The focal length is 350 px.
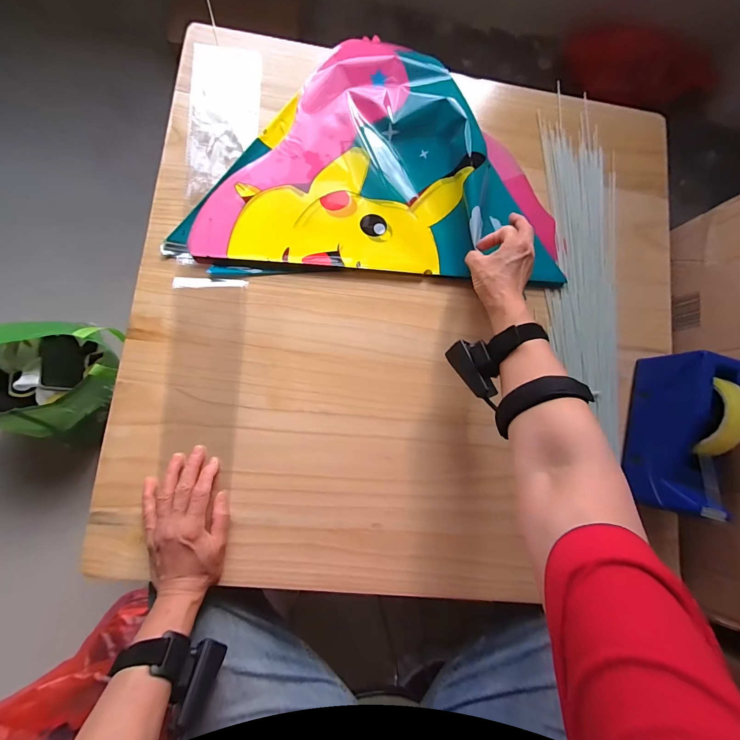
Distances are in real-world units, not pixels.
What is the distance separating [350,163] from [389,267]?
16.3 centimetres

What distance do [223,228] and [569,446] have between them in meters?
0.476

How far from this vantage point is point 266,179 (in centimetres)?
49.3

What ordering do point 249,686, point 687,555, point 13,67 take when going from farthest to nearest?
1. point 13,67
2. point 687,555
3. point 249,686

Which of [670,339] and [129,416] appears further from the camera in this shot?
[670,339]

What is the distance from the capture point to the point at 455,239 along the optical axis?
50.2 cm

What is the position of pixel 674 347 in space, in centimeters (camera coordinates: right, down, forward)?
(47.1, -3.6, 55.2)

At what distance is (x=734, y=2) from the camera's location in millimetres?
1058

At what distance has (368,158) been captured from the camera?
1.691ft

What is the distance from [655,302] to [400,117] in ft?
1.592

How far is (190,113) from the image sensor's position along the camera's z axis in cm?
50.6

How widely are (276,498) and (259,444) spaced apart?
0.241 feet

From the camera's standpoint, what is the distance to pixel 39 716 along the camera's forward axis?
624 mm

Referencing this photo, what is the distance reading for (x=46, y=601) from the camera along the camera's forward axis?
3.276 ft

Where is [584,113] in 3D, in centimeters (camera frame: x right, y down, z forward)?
(34.6, -41.5, 57.5)

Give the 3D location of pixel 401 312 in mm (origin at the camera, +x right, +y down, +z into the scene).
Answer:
(44, -80, 493)

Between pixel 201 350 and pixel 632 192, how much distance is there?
70.8 centimetres

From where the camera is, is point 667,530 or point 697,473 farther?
point 667,530

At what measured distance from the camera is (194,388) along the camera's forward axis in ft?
1.476

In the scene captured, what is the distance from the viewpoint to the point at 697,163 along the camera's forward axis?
1.371 m

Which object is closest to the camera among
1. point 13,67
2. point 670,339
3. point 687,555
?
point 687,555

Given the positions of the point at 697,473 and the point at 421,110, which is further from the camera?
the point at 421,110

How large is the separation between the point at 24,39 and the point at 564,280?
6.772ft
